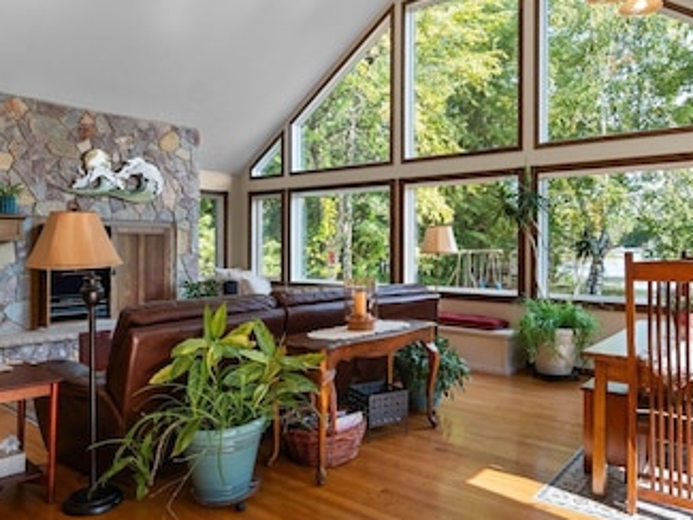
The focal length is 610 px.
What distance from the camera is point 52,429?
117 inches

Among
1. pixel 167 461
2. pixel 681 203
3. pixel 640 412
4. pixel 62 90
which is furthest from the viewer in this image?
pixel 62 90

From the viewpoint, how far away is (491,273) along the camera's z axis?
21.5 feet

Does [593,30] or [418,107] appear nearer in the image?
[593,30]

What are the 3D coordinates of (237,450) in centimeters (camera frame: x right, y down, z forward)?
(-50, 88, 289)

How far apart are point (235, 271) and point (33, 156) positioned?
294 cm

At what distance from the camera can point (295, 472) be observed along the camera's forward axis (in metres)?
3.35

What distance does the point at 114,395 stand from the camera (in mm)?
3144

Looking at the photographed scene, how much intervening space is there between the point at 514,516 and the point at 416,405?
1.54 metres

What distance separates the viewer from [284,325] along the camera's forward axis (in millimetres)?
3769

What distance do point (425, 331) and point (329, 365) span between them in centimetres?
87

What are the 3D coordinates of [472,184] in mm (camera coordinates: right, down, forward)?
(1421, -862, 6736)

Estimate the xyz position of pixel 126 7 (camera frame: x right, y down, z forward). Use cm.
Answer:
(-202, -234, 556)

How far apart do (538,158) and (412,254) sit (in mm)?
1903

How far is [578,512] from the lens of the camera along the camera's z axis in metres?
2.82

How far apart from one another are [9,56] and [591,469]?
5.78 metres

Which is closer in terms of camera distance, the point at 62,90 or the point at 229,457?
the point at 229,457

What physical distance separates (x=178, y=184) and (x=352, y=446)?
16.6 feet

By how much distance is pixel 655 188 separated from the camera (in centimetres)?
542

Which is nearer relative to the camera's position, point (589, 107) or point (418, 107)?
point (589, 107)

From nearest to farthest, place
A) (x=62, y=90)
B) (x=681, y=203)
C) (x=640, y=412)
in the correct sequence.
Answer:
1. (x=640, y=412)
2. (x=681, y=203)
3. (x=62, y=90)

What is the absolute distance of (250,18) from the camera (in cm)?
636

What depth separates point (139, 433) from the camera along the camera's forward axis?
10.4ft
